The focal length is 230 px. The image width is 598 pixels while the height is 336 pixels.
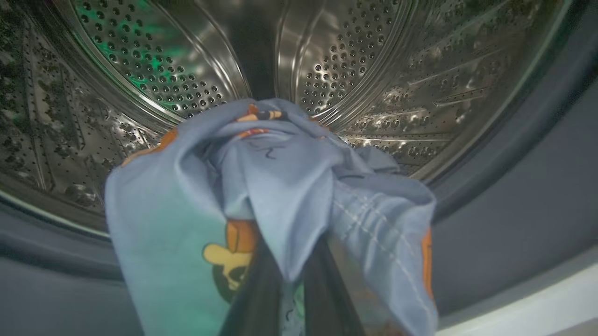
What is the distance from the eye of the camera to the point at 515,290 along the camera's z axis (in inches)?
4.19

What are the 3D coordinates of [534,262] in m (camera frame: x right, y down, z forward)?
(0.108, 0.038, 0.101)

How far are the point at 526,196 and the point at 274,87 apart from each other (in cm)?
34.4

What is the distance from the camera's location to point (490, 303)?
0.376 ft

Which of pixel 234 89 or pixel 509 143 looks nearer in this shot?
pixel 509 143

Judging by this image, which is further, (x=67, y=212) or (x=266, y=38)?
(x=266, y=38)

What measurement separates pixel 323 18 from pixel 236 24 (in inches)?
4.78

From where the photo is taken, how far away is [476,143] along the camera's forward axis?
0.131 m

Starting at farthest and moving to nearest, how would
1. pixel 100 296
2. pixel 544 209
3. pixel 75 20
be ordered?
pixel 75 20 > pixel 100 296 > pixel 544 209

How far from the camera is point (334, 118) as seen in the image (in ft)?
1.340

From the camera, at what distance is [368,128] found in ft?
1.173

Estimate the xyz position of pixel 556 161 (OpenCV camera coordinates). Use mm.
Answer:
(112, -9, 95)

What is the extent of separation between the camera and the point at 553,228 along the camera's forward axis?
3.75 inches

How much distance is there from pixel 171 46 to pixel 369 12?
28.9 centimetres

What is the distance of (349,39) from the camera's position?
13.39 inches

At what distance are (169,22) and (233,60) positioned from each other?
0.313 ft

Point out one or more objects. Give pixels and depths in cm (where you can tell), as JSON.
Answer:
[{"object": "clothes", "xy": [280, 186]}, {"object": "perforated steel drum", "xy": [355, 56], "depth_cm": 35.5}]

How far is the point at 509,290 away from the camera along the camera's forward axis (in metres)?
0.108
